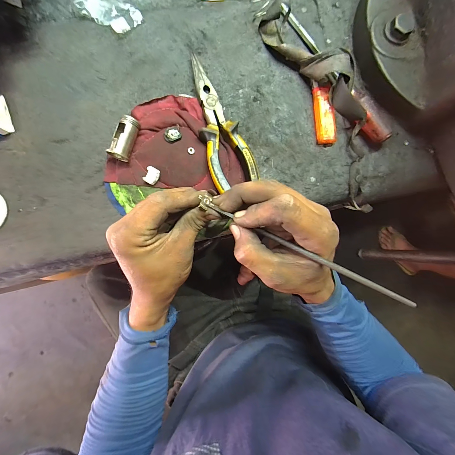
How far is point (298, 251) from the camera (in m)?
0.183
